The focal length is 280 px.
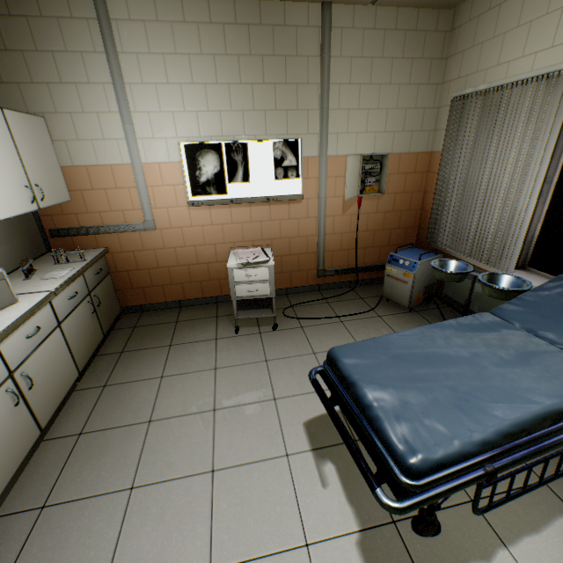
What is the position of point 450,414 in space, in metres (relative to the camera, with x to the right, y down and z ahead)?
(0.74, 0.58, 1.23)

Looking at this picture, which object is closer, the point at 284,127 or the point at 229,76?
the point at 229,76

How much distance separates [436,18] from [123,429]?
5.13 m

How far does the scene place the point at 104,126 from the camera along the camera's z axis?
2961mm

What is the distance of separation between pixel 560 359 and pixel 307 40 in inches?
140

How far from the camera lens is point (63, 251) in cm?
327

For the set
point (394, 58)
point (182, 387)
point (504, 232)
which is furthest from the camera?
point (394, 58)

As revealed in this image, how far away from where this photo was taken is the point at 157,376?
268cm

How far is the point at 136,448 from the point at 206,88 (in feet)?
11.2

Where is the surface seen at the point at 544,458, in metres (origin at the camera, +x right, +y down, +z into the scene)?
(1.25, 0.85, 1.34)

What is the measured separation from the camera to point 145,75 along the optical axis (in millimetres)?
2859

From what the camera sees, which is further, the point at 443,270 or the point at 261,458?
the point at 443,270

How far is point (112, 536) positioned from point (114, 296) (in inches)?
102

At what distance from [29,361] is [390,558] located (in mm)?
2553

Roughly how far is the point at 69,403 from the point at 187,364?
0.99 metres

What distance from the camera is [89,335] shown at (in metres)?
2.83

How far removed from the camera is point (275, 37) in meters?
2.94

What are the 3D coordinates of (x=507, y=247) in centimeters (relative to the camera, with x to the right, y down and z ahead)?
(221, -33, 276)

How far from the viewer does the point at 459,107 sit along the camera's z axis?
121 inches

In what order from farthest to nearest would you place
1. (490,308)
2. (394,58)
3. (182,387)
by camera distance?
(394,58), (490,308), (182,387)

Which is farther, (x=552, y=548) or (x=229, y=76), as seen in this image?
(x=229, y=76)

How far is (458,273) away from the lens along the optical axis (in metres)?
2.71

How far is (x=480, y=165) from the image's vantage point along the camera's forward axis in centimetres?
288
